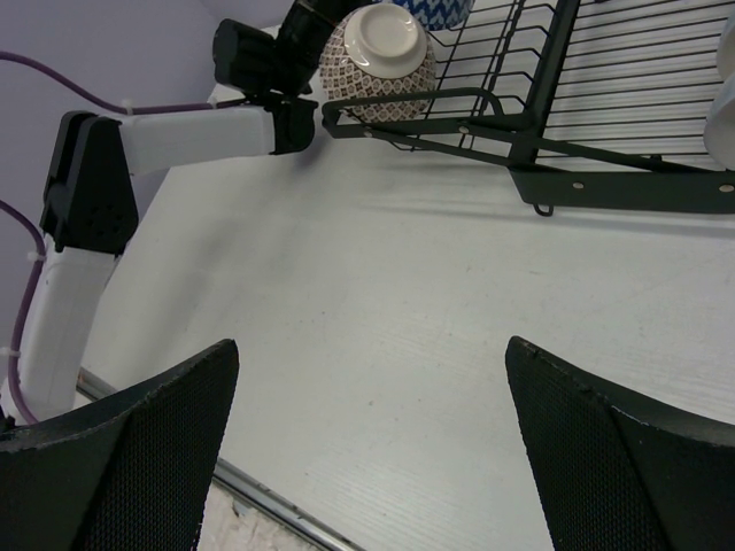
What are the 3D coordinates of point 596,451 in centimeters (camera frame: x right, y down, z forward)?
(4.3, 3.3, 8.8)

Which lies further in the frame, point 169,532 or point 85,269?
point 85,269

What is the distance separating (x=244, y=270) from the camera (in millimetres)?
603

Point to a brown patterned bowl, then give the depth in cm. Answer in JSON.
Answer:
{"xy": [380, 62], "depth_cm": 38.4}

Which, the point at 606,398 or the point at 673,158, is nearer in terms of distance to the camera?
the point at 606,398

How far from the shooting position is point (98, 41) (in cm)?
75.3

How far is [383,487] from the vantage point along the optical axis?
1.289 ft

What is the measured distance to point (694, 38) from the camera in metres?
0.411

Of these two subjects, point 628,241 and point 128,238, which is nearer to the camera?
point 628,241

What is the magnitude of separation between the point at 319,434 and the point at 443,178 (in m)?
0.300

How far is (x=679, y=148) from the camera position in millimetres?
382

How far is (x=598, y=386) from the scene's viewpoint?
9.8cm

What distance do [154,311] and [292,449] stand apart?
34.8cm

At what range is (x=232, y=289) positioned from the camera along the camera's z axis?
1.963ft

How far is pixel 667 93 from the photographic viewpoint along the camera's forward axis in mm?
406

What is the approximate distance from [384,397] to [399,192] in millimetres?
234

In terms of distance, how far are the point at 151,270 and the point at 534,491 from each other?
2.091 feet

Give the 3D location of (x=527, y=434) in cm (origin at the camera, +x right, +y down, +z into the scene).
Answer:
(4.3, 4.3, 12.7)
